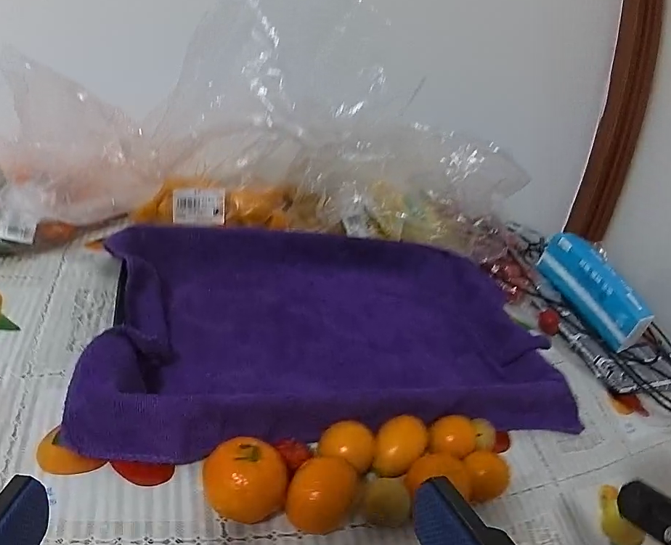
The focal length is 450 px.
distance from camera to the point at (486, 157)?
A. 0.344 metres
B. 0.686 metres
A
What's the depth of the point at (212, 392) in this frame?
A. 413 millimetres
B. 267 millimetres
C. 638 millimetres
B
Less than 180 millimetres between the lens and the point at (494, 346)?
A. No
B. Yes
A
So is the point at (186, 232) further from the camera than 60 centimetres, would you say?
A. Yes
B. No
B
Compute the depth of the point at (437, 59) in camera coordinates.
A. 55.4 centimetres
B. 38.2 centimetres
A
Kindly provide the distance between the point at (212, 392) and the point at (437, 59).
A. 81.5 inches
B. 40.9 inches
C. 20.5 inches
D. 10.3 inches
C
